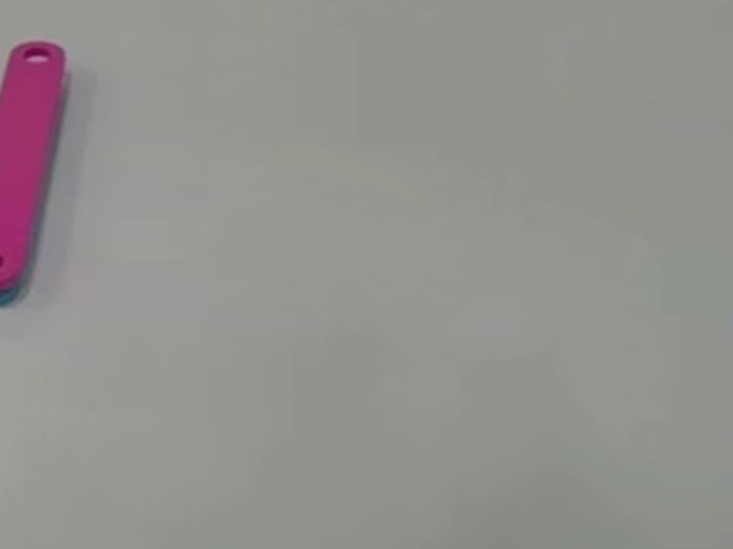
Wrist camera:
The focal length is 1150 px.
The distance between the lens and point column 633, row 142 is 0.42m.
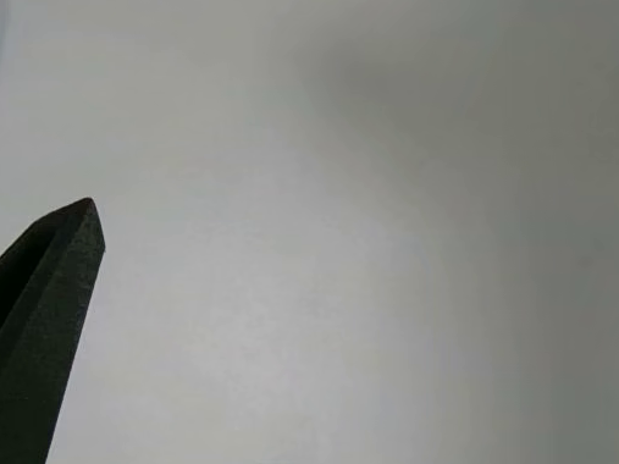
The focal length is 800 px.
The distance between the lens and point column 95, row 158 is 0.30m.
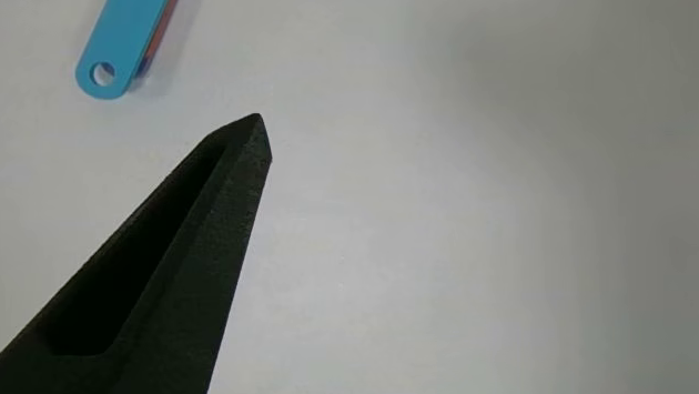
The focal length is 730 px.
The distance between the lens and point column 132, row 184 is 0.32m.
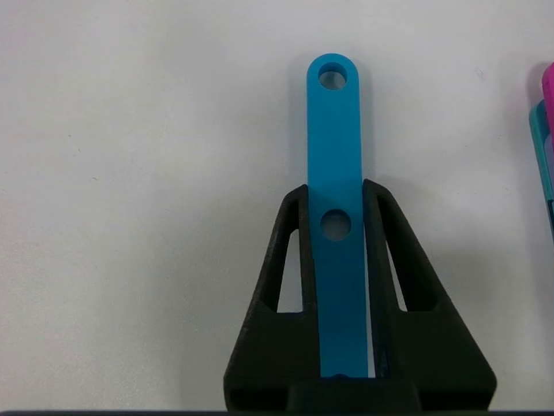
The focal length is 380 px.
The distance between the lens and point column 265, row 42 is 0.14m.
